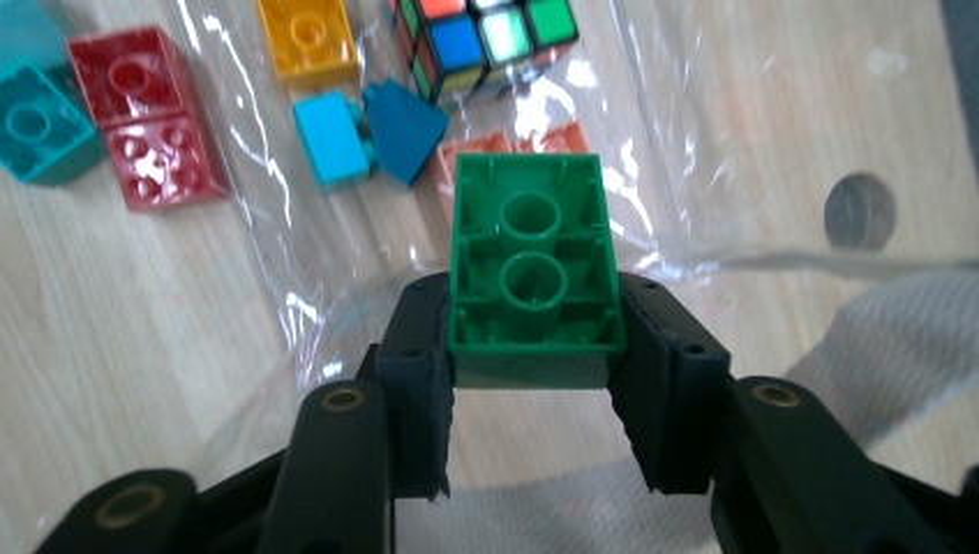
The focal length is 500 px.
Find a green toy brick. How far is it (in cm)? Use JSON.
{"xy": [534, 317], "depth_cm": 8.4}
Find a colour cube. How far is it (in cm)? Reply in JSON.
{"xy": [481, 45], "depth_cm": 17.4}
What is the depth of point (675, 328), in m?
0.075
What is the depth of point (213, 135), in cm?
20.9
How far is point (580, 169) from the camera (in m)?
0.100
